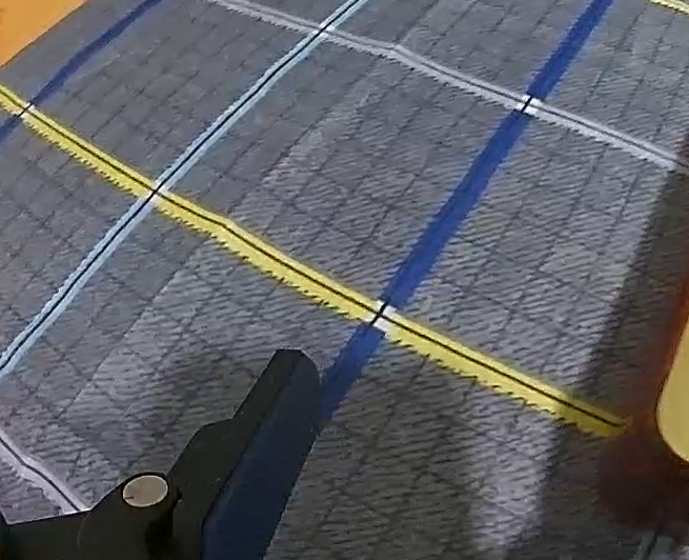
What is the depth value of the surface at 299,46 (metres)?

It's 0.280 metres away.

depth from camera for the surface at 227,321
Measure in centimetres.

Roughly 21.1 centimetres from the viewpoint.

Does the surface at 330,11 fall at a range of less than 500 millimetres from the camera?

yes

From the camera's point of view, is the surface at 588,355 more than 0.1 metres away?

yes

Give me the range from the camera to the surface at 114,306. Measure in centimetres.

21.8 centimetres, roughly.

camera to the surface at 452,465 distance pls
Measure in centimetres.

I'd estimate 17.7 centimetres.

